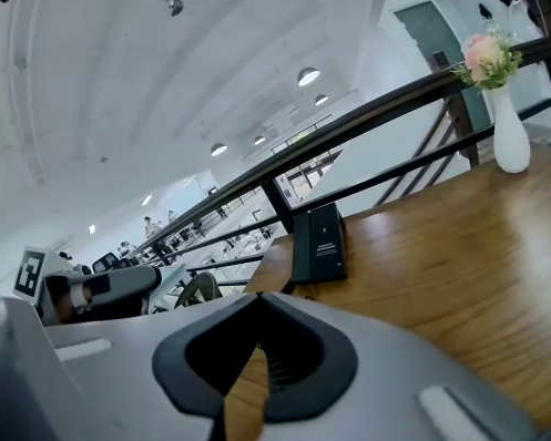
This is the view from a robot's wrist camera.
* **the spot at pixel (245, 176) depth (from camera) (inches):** 33.6
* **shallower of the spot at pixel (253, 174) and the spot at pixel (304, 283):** spot at pixel (304, 283)
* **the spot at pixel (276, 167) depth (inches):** 30.3
